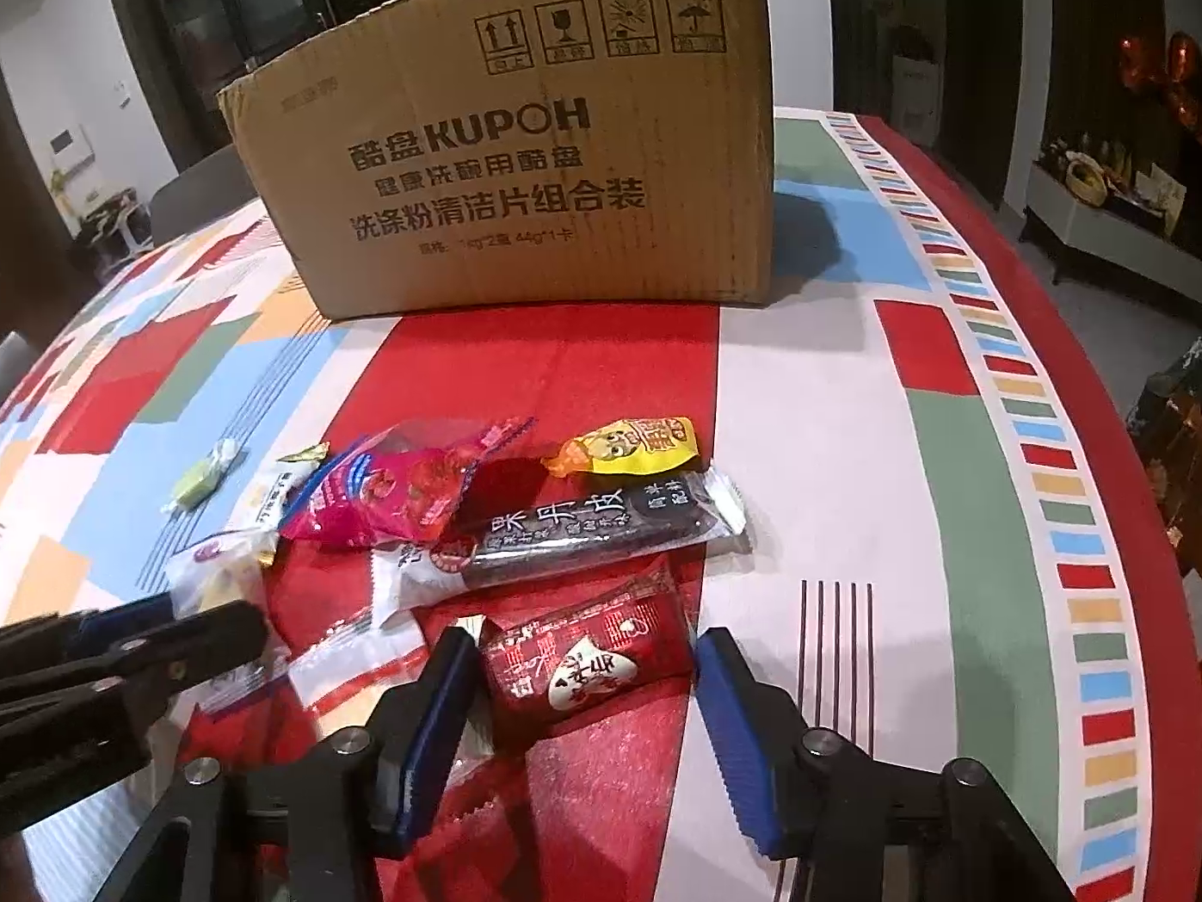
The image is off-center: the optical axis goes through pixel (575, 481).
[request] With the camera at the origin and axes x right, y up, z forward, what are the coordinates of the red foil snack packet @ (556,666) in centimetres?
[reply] (-0.7, -3.8, 11.5)
